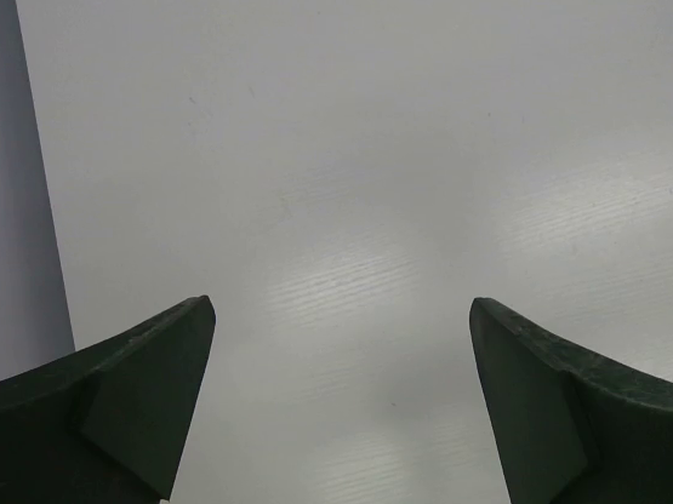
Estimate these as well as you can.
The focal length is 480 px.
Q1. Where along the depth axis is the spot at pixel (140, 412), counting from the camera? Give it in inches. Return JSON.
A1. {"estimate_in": 4.1}

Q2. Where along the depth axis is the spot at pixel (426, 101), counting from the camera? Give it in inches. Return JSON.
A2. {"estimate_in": 16.0}

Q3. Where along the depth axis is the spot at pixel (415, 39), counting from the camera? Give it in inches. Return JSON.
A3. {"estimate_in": 16.3}

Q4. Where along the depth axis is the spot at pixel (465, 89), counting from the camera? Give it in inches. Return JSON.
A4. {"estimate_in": 15.8}

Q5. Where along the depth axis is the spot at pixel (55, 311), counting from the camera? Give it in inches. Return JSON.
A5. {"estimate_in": 17.5}

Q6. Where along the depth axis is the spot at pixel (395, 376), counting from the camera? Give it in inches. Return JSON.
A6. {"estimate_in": 15.0}

